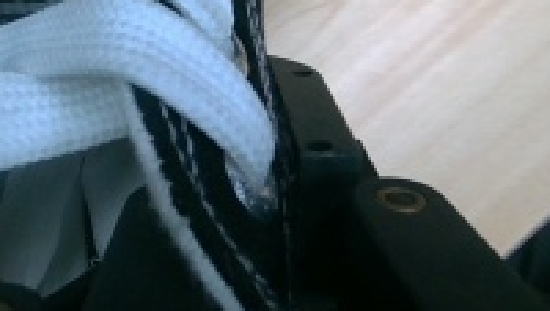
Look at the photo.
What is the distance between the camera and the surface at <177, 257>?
about 7.0 centimeters
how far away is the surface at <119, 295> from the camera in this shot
about 6.2 centimeters
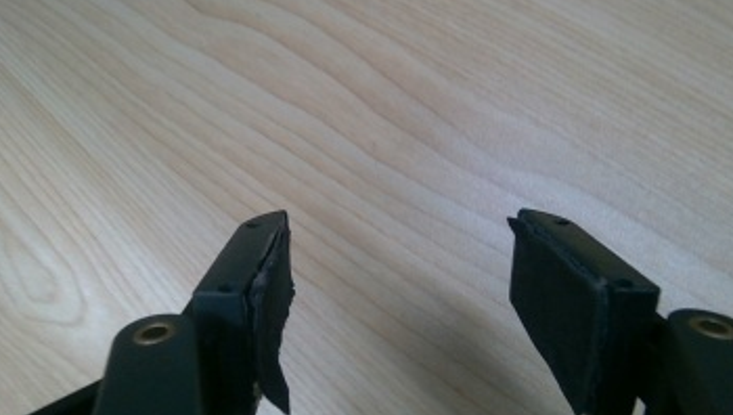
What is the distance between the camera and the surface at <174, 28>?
about 18.3 centimeters
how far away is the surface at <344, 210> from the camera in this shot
about 14.7 centimeters
